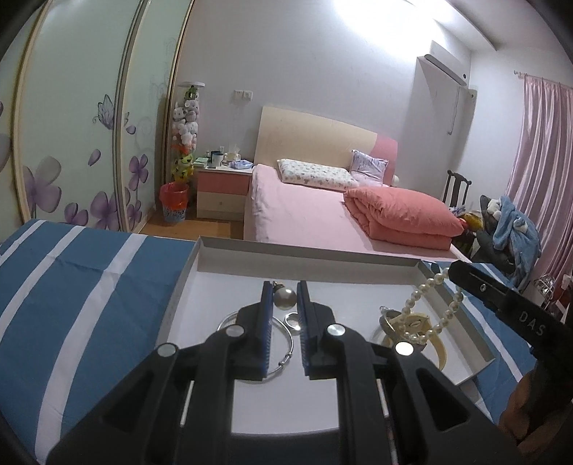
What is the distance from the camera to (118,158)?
1.031 m

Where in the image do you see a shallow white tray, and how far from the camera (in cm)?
(307, 256), 28.1 cm

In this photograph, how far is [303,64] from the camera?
1667mm

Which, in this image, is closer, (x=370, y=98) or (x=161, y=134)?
(x=161, y=134)

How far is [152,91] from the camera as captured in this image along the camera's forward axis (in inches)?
48.59

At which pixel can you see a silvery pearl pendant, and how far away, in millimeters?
(284,297), 124 millimeters

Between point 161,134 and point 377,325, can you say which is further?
point 161,134

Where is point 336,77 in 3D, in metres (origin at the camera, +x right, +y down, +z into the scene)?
(0.487, -1.519, 1.760)

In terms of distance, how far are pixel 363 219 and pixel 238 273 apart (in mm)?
1158

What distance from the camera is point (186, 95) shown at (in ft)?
4.952

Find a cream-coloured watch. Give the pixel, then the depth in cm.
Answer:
(412, 323), 18.6 cm

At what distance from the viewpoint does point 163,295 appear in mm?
202

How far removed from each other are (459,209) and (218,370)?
9.000 ft

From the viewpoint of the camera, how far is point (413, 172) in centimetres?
235.9

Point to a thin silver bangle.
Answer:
(285, 345)

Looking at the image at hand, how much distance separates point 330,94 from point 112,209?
2.084m

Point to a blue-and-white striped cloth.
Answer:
[79, 287]

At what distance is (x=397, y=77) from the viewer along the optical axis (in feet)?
5.872

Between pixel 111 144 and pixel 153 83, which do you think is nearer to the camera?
pixel 111 144

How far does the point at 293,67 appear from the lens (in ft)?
5.490

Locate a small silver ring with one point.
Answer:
(292, 319)

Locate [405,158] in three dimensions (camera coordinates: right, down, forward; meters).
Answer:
(1.396, -0.871, 2.261)

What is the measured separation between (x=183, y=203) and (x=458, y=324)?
74.14 inches
